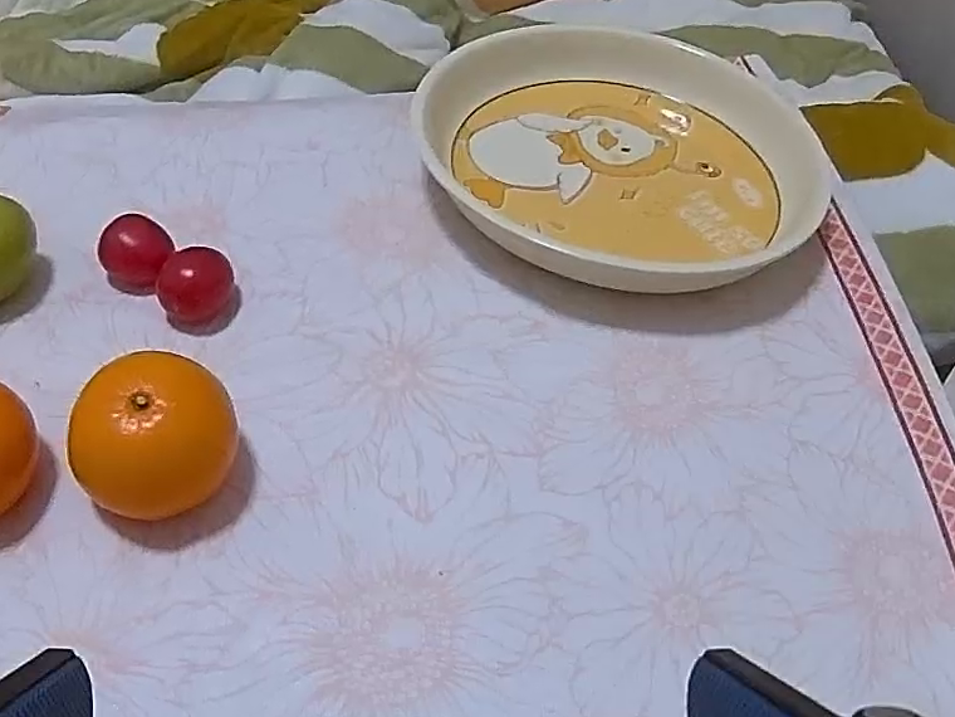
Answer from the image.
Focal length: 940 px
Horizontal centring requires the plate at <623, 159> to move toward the left.
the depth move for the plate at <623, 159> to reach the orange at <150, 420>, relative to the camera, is closer
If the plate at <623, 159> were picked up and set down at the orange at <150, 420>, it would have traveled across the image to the left.
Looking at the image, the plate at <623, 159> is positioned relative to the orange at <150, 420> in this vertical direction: up.
